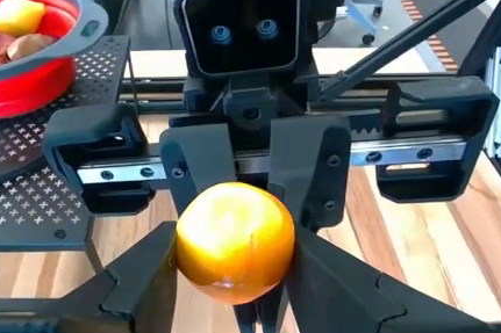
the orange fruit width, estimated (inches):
1
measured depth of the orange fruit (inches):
4
